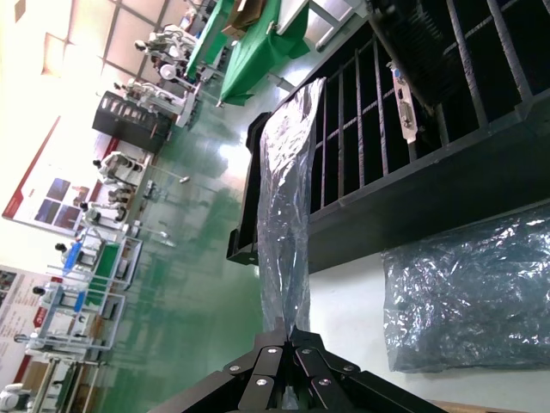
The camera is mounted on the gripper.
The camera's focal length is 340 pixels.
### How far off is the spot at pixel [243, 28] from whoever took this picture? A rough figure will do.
Depth: 81 inches.

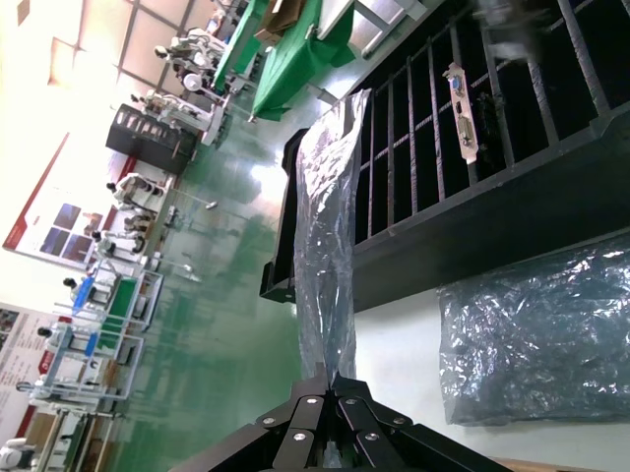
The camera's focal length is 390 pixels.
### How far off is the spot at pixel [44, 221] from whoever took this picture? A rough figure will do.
Depth: 270 inches.

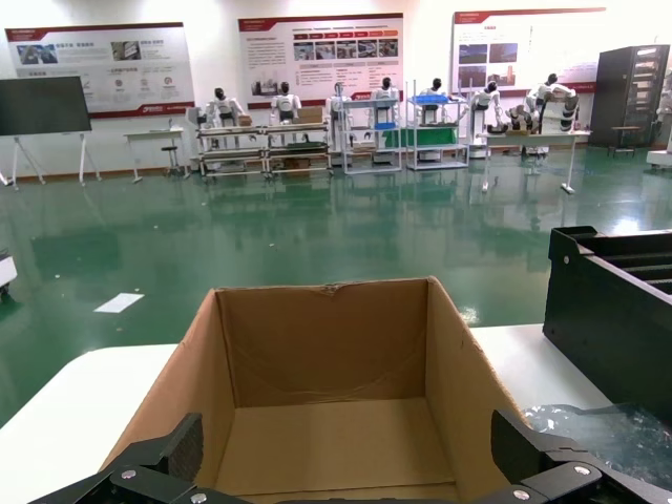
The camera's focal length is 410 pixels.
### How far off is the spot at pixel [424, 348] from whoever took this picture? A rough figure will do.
Depth: 19 inches.

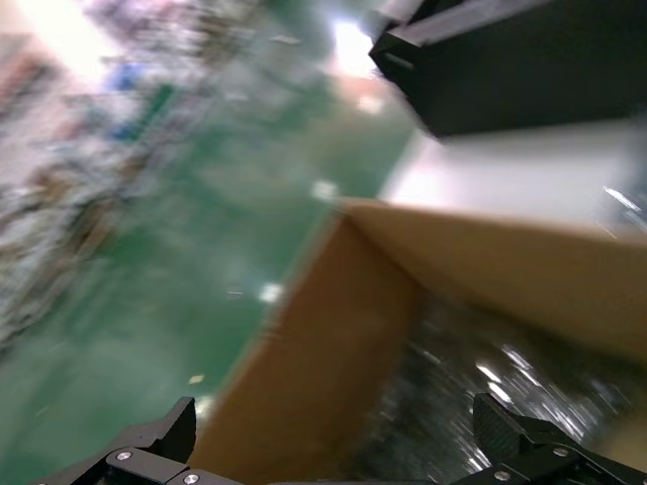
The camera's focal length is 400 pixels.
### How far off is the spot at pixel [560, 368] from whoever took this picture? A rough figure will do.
Depth: 11 inches.

